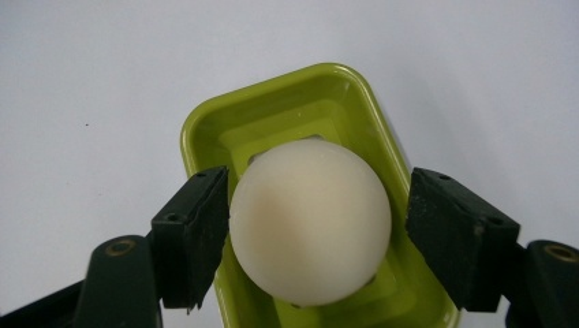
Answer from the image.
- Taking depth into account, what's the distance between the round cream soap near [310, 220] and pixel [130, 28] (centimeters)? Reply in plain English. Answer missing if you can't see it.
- I'd say 18.4 centimetres.
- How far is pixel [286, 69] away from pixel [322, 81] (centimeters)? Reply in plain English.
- Around 4.8 centimetres.
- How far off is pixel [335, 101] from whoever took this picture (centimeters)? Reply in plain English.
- Roughly 15.3 centimetres from the viewpoint.
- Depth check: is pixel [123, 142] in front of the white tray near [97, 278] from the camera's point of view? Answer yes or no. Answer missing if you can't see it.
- missing
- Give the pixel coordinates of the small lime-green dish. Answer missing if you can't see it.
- [273, 115]
